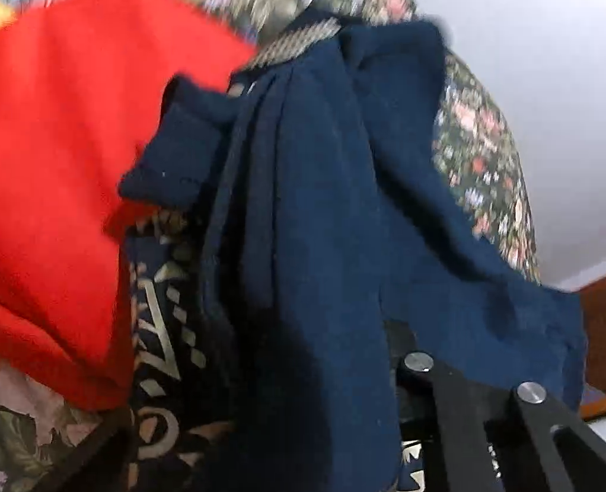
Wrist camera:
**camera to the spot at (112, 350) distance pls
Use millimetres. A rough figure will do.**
The camera is 132 millimeters from the spot at (112, 350).

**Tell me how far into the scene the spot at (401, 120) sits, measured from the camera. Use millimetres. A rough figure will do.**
It's about 162 millimeters away.

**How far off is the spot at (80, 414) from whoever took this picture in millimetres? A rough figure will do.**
Approximately 121 millimeters.

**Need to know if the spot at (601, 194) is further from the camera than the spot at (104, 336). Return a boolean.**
true

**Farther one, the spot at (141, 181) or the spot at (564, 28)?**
The spot at (564, 28), it's more distant.

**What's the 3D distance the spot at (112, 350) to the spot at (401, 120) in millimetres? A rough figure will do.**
roughly 166 millimeters

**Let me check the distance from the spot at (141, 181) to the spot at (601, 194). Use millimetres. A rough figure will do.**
Roughly 1990 millimeters.

